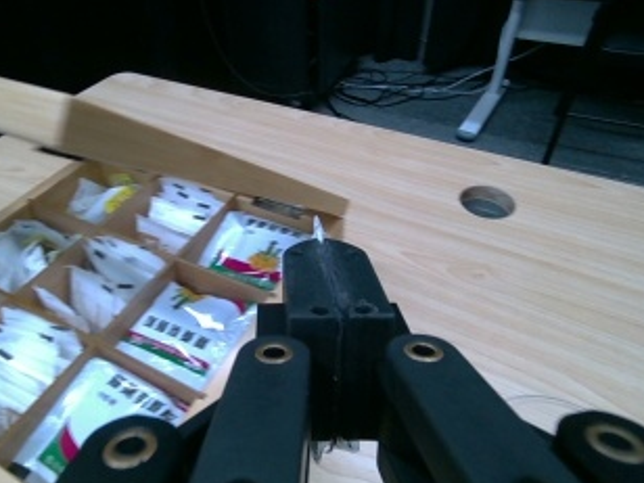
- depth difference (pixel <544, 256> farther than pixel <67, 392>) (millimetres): 172
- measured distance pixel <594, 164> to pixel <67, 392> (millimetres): 1809
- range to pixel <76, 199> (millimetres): 346
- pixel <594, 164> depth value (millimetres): 1641
